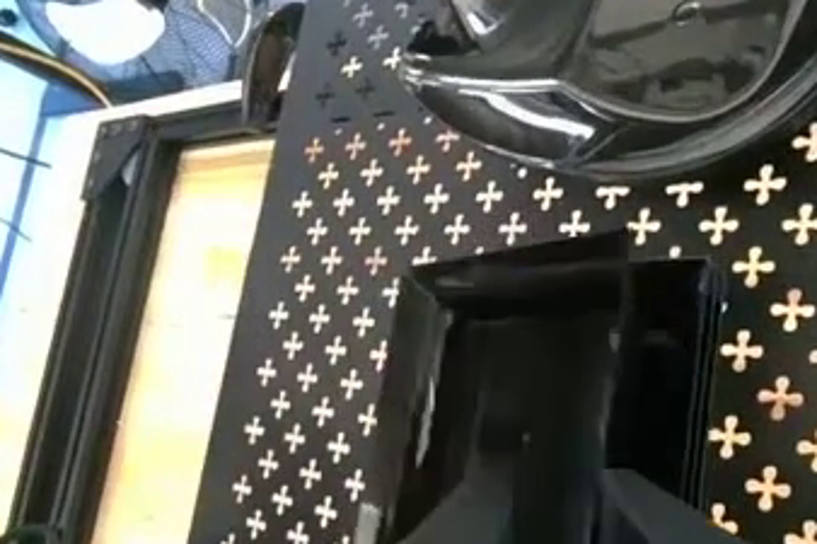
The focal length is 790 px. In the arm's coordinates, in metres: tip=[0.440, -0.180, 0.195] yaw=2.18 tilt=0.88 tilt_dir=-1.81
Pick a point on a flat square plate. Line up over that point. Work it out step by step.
Flat square plate: pixel (545, 388)
Going straight down, the gripper lands at: (701, 515)
Gap right in the image ≈ -0.024 m
Gap up in the image ≈ 0.025 m
Image right, in the arm's axes = (cos(yaw), sin(yaw)) = (cos(2.18), sin(2.18)) = (-0.572, 0.820)
Image up, in the arm's axes = (-sin(yaw), cos(yaw)) = (-0.820, -0.572)
Move = gap right × image right + gap up × image up = -0.024 × (-0.572, 0.820) + 0.025 × (-0.820, -0.572) = (-0.007, -0.034) m
New position = tip + move = (0.440, -0.180) + (-0.007, -0.034) = (0.433, -0.214) m
Length of the move = √((-0.007)² + (-0.034)²) = 0.035 m
Lined up before moving (within 0.02 m)? 0.035 ≥ 0.02, so no
